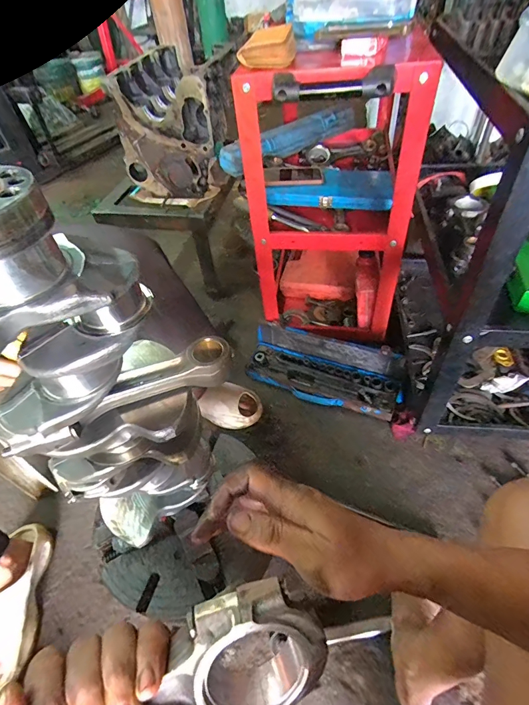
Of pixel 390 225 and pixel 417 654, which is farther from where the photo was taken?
pixel 390 225

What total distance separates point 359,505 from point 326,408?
256mm

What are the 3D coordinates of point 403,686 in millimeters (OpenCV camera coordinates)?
(221, 531, 591)

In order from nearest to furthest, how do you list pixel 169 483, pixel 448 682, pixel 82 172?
pixel 169 483, pixel 448 682, pixel 82 172

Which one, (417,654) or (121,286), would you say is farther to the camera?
(417,654)

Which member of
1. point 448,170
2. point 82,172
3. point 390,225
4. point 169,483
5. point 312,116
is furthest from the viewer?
point 82,172

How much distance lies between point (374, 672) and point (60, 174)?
2.786 m

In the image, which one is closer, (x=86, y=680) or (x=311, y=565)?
(x=86, y=680)

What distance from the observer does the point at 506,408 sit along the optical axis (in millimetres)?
897

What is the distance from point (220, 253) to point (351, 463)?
3.707 feet

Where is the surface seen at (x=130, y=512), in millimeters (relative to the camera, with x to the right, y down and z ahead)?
(-177, 213, 493)

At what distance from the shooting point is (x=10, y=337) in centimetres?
23.2

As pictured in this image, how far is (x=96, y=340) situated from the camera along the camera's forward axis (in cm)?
28.1

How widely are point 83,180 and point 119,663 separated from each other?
278.2cm

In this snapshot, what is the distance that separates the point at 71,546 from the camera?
0.822 metres

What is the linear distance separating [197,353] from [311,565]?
215 mm

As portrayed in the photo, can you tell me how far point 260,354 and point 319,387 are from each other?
7.90 inches

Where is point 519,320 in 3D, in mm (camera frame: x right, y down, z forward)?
(503, -62, 734)

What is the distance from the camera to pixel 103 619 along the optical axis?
0.745m

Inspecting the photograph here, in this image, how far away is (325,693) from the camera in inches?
24.91

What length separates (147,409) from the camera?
35.8 cm

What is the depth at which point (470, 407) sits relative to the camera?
2.973 feet

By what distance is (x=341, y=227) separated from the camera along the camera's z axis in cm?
88.0
